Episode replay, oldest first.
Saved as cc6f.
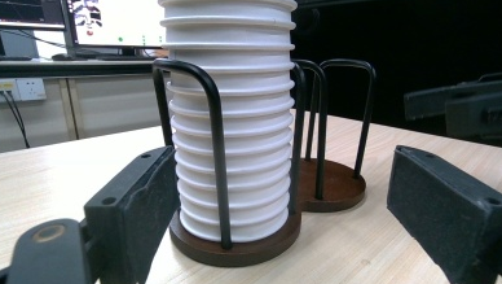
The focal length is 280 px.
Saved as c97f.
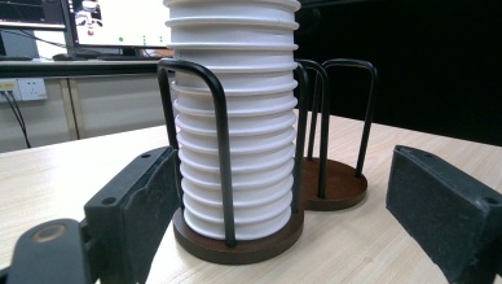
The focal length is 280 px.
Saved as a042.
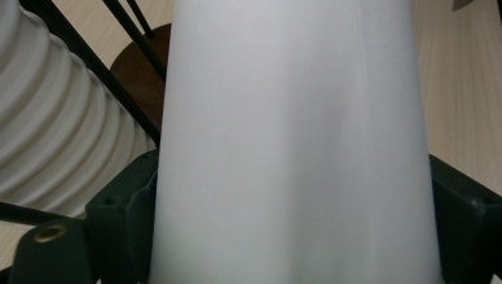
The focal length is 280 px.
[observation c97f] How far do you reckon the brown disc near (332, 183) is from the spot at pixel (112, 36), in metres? 1.703
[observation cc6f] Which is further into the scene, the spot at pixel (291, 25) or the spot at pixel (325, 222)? spot at pixel (325, 222)
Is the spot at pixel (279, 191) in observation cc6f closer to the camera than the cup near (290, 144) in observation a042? no
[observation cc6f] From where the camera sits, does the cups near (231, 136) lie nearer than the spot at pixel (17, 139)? yes
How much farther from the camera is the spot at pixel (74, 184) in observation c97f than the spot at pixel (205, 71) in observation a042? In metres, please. 0.242
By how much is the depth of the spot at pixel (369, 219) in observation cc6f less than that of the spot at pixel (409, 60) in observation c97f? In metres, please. 0.863
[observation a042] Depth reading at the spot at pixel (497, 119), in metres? 0.165
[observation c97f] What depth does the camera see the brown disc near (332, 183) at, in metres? 0.285
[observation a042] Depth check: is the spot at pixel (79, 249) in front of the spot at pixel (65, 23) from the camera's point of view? yes
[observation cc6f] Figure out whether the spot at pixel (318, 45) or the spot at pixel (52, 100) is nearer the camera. spot at pixel (52, 100)
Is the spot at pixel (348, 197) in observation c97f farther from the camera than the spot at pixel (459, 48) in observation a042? yes
